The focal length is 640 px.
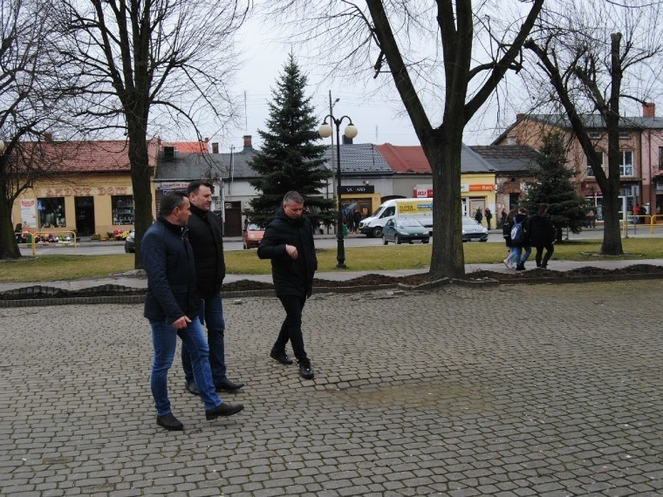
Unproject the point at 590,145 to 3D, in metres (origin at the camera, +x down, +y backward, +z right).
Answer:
(-3.22, -19.91, 8.06)

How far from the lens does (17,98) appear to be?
787 inches

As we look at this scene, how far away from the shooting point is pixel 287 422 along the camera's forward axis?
520 cm

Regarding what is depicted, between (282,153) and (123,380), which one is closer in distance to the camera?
(123,380)

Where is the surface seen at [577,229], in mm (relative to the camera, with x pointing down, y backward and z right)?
(-941, -32069, 12316)

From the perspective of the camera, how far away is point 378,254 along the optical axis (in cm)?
2416

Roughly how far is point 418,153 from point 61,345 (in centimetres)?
4992

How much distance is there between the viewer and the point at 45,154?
23.7 m

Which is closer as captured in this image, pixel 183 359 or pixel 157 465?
pixel 157 465

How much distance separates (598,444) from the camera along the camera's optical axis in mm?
4605

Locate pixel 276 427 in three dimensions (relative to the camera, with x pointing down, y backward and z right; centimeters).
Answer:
(141, -508, -43)

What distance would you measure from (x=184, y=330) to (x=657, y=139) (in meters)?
62.6

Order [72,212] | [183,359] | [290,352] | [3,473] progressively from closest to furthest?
[3,473] < [183,359] < [290,352] < [72,212]

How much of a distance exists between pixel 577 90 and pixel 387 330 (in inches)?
507

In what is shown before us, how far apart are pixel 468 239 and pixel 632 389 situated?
28842mm

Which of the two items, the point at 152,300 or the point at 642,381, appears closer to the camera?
the point at 152,300

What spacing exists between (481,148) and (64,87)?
46.6 meters

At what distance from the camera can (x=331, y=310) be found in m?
11.3

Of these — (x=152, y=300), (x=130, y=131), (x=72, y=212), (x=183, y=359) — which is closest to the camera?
(x=152, y=300)

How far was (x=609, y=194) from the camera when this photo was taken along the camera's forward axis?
20944 mm

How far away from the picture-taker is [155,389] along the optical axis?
16.6 feet

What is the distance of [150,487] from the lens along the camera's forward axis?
3960 millimetres

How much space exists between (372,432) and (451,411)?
836 millimetres
